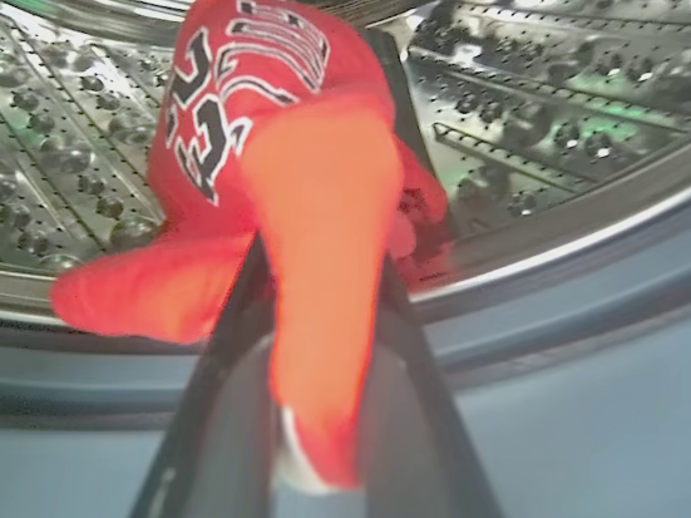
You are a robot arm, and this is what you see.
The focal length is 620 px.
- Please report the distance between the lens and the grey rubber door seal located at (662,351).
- 17.5 cm
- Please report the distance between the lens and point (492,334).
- 20.2 cm
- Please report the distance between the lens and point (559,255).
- 20.9 cm
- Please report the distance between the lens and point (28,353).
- 17.4 cm
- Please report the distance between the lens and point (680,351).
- 17.3 cm
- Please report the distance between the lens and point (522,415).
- 18.2 cm
